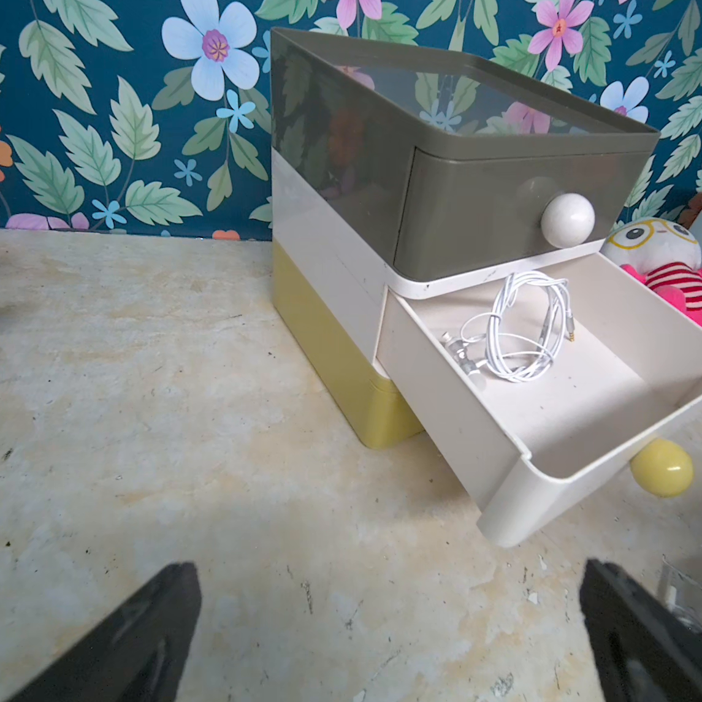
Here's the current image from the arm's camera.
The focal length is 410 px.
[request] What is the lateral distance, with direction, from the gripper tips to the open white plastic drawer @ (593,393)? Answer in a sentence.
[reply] Lining my fingers up with the open white plastic drawer @ (593,393) takes a sideways move of 13.0 centimetres right.
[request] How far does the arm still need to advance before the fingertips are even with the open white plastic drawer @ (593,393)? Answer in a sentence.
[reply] The forward distance from the fingertips along the tool axis to the open white plastic drawer @ (593,393) is 16.9 centimetres.
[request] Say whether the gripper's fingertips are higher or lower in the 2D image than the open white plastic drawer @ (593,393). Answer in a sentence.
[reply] In the 2D image, the gripper's fingertips appear lower than the open white plastic drawer @ (593,393).
